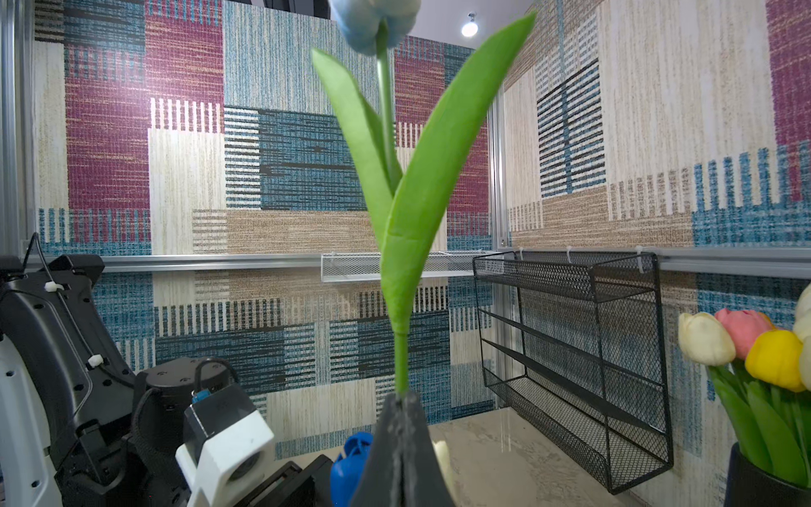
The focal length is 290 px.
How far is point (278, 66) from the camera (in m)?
0.660
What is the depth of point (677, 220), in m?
0.424
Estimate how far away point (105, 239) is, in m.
0.571
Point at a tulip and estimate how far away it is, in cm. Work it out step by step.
Position in the image: (705, 342)
Edge pixels: (706, 313), (706, 364)
Apparent size = 364 - 313 = 51 px
True size ≈ 4.4 cm
Depth = focal length * true size / apparent size = 290 * 4.4 / 51 = 25.0 cm
